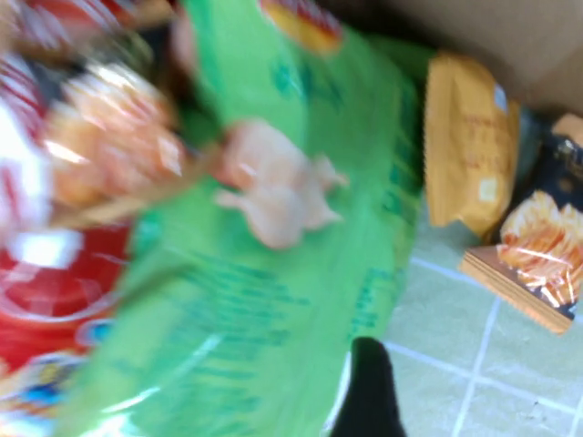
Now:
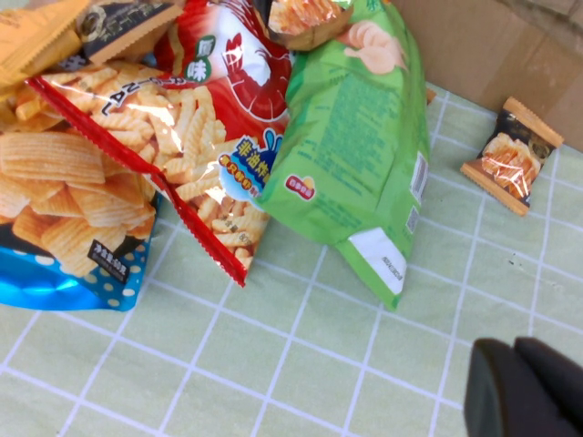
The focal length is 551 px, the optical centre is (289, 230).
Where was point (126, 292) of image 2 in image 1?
out of view
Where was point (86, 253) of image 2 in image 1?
out of view
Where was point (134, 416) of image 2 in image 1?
out of view
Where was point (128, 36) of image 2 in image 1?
out of view
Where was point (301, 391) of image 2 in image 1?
out of view
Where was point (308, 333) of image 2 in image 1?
out of view
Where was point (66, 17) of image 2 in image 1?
out of view
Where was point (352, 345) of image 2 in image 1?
out of view
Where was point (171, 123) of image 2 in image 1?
out of view
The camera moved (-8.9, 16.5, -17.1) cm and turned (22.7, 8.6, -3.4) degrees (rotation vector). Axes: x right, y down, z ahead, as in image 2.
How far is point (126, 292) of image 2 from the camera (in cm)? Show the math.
Same point in image 1: out of view, so can't triangulate
Estimated depth ≈ 31.3 cm
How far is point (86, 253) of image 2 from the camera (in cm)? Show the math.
Same point in image 1: out of view, so can't triangulate
Estimated depth ≈ 29.8 cm
